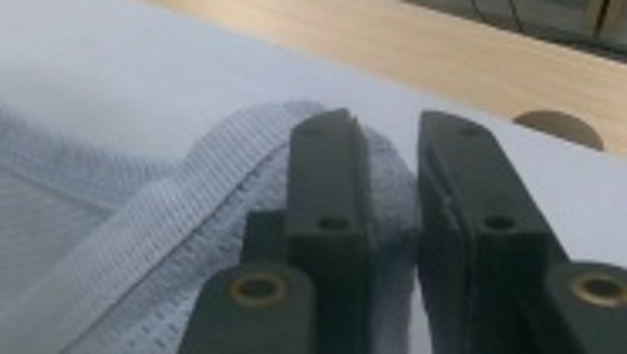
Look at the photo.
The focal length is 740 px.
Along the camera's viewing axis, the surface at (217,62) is 39.1 cm out.
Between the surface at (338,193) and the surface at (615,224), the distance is 25.5 cm.
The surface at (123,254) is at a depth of 11.3 cm.
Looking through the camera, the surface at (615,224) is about 30.9 cm away.
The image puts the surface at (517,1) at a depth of 153.2 cm.
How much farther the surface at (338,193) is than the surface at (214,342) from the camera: 2.3 cm.
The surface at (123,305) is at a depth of 10.9 cm.
